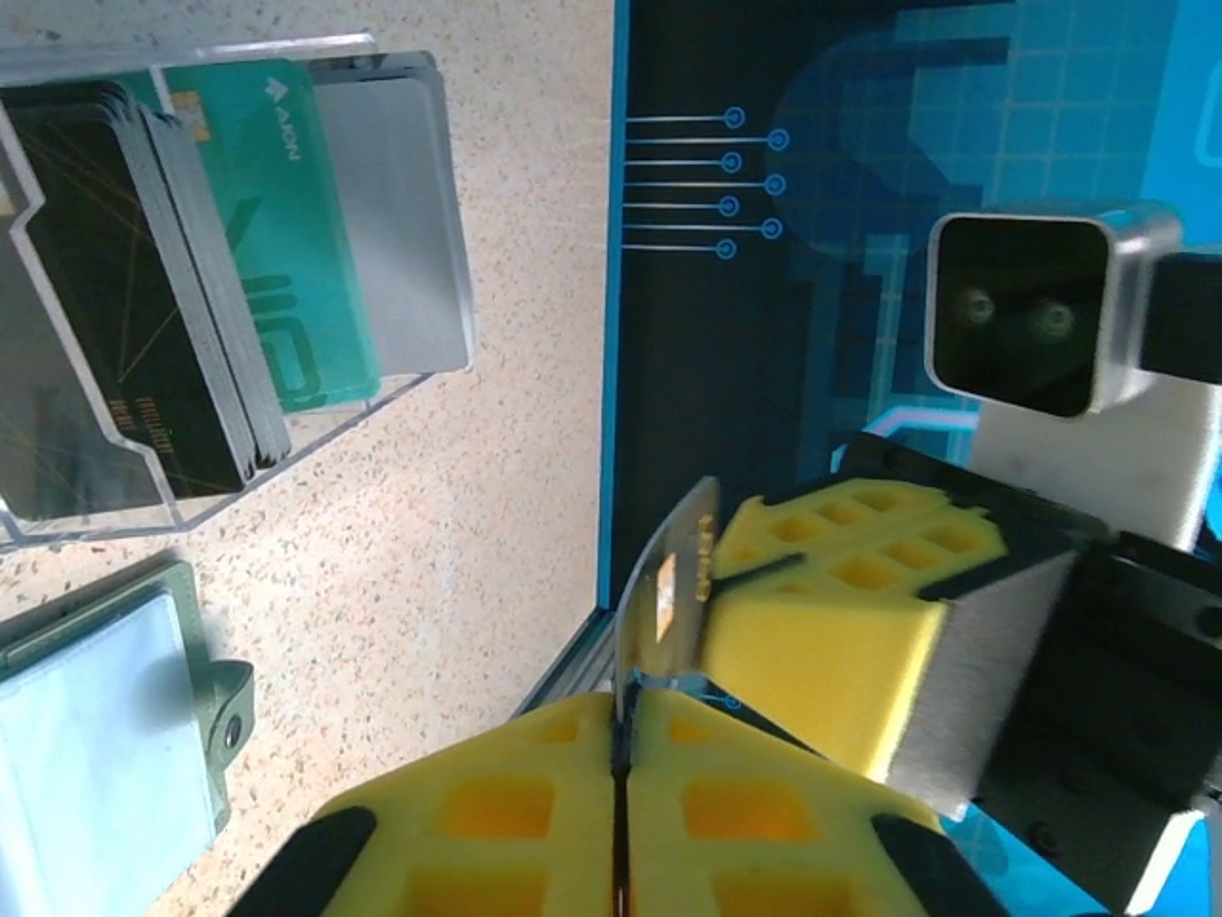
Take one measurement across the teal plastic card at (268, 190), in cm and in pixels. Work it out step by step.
True size ≈ 8.8 cm
Opposite edges: (235, 64), (325, 404)
Apparent size = √((325 − 235)² + (404 − 64)²) = 352 px
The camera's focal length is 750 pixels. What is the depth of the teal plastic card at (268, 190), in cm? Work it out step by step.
Depth = focal length × true size ÷ apparent size = 750 × 8.8 ÷ 352 = 18.8 cm
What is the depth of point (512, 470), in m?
0.48
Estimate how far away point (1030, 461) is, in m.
0.18
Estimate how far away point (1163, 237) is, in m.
0.14
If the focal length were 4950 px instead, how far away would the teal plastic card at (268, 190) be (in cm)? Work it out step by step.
Depth = focal length × true size ÷ apparent size = 4950 × 8.8 ÷ 352 = 123.8 cm
